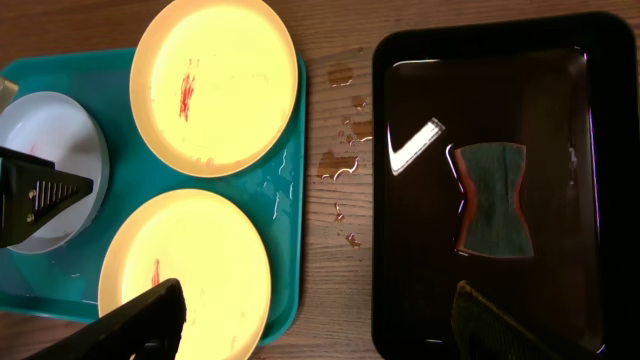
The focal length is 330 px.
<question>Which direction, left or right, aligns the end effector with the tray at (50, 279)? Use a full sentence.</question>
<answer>To reach the tray at (50, 279), the hand has to go left.</answer>
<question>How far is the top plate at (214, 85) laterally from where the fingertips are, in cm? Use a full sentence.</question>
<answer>The off-center distance of the top plate at (214, 85) from the gripper centerline is 10.9 cm left.</answer>
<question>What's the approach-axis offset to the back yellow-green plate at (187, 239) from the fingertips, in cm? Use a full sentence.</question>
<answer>The forward distance from the fingertips along the gripper's axis to the back yellow-green plate at (187, 239) is 20.5 cm.</answer>
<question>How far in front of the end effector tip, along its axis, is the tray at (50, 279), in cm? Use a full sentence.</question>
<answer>The forward offset of the tray at (50, 279) from the gripper's fingertips along the approach axis is 22.2 cm.</answer>
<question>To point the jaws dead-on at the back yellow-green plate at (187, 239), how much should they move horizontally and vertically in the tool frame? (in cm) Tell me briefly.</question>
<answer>Move 13.5 cm left and 12.4 cm down.</answer>
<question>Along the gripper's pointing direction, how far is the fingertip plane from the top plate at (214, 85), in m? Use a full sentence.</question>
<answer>The remaining forward travel before the fingers are even with the top plate at (214, 85) is 0.277 m.</answer>
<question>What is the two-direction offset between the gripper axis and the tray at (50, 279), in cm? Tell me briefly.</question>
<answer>It's 31.7 cm left and 19.6 cm down.</answer>
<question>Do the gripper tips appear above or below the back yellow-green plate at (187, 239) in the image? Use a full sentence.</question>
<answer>In the image, the gripper tips are below the back yellow-green plate at (187, 239).</answer>
